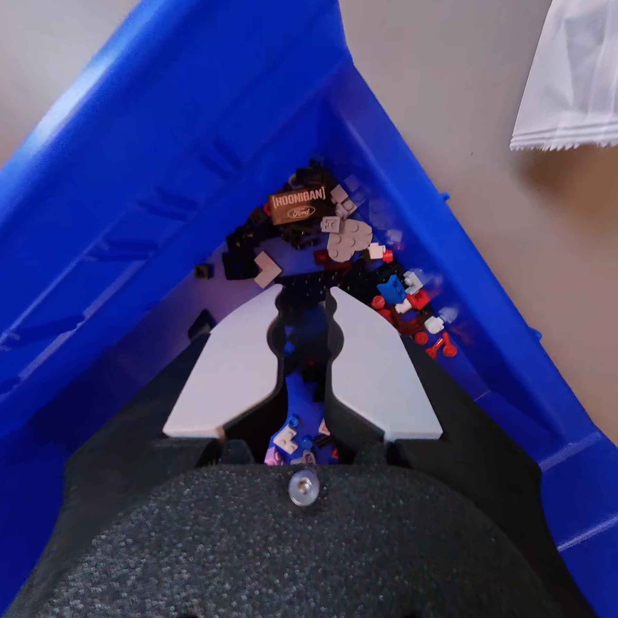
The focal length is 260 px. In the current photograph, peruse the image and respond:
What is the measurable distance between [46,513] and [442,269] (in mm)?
268

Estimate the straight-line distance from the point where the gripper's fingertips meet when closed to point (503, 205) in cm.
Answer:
12.2

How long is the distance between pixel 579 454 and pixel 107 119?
213 mm

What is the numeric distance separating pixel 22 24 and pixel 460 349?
294 mm

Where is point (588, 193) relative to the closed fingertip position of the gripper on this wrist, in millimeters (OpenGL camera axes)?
(158, 55, -2)

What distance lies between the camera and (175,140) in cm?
6.8

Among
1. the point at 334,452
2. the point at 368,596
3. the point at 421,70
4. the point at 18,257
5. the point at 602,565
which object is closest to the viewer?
the point at 368,596

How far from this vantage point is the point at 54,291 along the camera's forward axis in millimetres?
84

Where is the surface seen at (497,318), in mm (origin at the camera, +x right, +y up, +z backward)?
(81, -4, -112)

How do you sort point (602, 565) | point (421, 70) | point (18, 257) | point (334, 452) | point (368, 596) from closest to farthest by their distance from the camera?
point (368, 596) → point (18, 257) → point (602, 565) → point (421, 70) → point (334, 452)

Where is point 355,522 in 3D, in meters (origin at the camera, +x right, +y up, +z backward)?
(0.008, -0.037, -0.045)

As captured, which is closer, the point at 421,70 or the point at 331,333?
the point at 331,333

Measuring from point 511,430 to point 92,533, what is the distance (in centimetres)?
18.7

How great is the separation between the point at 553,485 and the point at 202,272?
20.8 centimetres

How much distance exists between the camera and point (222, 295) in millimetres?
160

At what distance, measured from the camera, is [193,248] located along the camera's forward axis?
131 millimetres

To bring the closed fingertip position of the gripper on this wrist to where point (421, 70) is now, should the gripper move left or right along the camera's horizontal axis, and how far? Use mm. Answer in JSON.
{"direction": "right", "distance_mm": 58}

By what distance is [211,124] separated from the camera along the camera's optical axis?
0.238 feet

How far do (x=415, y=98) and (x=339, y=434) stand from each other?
0.17 meters

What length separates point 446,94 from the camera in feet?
0.44

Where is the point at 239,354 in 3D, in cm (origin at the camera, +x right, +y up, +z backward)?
(-2.2, -1.5, -8.4)

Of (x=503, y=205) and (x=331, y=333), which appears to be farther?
(x=503, y=205)

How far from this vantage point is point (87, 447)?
5.7 centimetres

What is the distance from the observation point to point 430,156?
142 millimetres

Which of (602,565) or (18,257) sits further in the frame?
(602,565)

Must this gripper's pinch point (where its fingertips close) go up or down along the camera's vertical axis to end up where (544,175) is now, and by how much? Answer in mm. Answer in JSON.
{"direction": "up", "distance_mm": 64}

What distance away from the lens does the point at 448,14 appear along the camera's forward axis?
0.13 meters
